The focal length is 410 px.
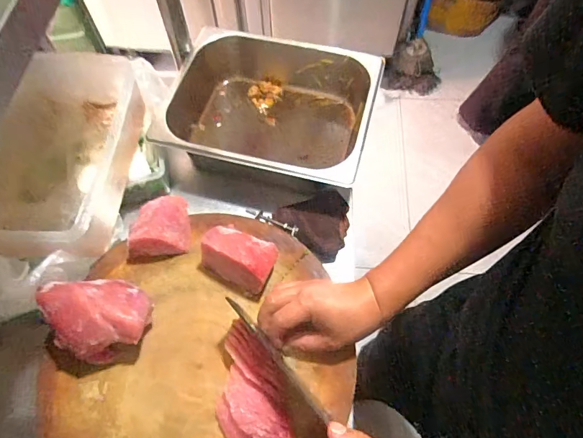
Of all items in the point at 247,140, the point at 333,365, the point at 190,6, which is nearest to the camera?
the point at 333,365

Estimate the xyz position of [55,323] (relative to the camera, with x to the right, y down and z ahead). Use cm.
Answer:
(-25.7, 11.4, 44.9)

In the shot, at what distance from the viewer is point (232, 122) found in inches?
29.20

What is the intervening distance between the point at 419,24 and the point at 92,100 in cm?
155.1

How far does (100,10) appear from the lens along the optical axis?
1.47 m

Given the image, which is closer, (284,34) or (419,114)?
(419,114)

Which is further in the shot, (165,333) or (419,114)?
(419,114)

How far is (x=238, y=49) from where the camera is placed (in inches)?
29.36

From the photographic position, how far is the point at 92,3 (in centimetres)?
144.0

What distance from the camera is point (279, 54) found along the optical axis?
754 millimetres

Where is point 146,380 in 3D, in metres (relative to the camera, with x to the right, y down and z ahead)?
(-0.173, 0.193, 0.492)

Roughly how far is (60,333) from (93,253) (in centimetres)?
11.9

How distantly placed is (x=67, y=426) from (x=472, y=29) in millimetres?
2142

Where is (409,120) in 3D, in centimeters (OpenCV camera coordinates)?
(52.4, -43.5, 182.6)

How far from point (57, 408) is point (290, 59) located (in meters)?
0.65

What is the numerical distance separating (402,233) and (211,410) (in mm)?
1454

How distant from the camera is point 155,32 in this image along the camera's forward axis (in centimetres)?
160.5

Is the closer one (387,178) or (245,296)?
(245,296)

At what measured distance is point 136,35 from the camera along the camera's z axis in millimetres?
1618

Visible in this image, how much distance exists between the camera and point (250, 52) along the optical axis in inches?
29.95

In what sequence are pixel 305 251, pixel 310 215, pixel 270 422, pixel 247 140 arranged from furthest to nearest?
1. pixel 247 140
2. pixel 310 215
3. pixel 305 251
4. pixel 270 422

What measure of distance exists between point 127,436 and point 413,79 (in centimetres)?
172.7

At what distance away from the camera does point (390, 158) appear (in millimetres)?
1829
